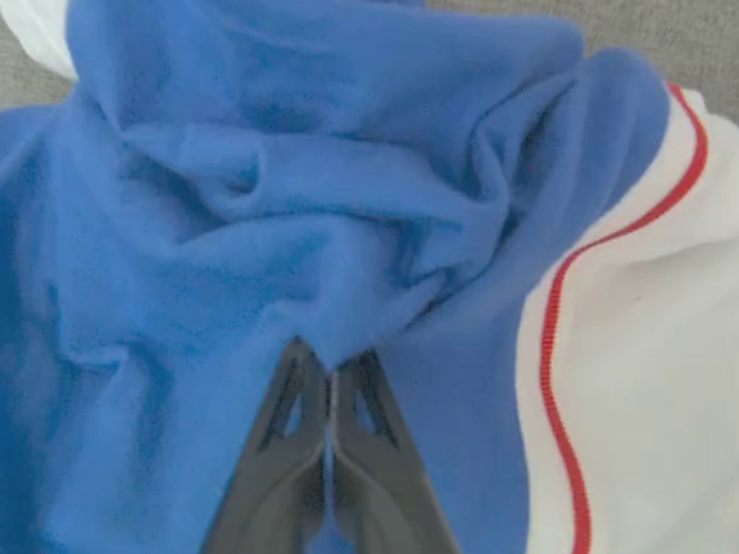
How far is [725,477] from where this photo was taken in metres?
0.183

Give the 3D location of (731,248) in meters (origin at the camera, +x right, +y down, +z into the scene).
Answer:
(0.105, -0.008, 0.184)

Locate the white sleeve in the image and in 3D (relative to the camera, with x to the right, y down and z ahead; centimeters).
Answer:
(692, 380), at (9.3, 3.0, 18.2)

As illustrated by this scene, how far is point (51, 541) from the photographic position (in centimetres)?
15.0

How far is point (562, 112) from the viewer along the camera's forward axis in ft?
0.483

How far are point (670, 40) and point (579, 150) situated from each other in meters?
0.085

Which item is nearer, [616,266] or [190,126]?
[190,126]

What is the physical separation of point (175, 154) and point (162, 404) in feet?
0.191

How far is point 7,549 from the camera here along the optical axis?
0.147 metres

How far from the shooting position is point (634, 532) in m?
0.173

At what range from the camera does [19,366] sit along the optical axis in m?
0.156

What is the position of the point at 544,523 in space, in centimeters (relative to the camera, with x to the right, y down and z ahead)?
(4.5, 6.4, 16.1)

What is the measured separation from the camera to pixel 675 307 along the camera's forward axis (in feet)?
0.593

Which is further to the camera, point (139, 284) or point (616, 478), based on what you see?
point (616, 478)

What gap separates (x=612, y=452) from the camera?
6.85 inches

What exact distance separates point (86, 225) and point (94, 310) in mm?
20

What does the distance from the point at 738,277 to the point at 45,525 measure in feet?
0.656
